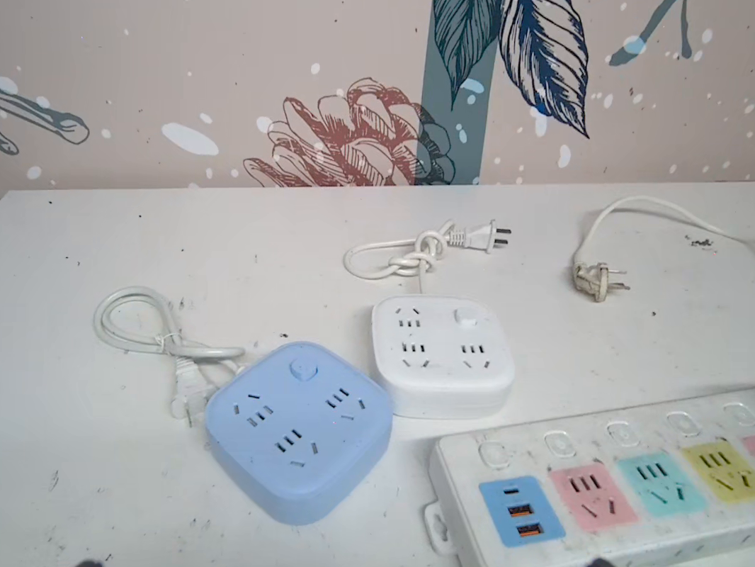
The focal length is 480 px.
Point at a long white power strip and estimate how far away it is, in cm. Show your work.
Position in the image: (651, 487)
Edges: (674, 401), (704, 554)
Apparent span = √((704 − 674)² + (554 − 401)²) = 156 px
True span ≈ 8.7 cm
Depth = focal length × true span ÷ apparent span = 480 × 8.7 ÷ 156 = 26.8 cm
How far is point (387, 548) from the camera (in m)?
0.262
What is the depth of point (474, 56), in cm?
55.6
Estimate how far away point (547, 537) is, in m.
0.238
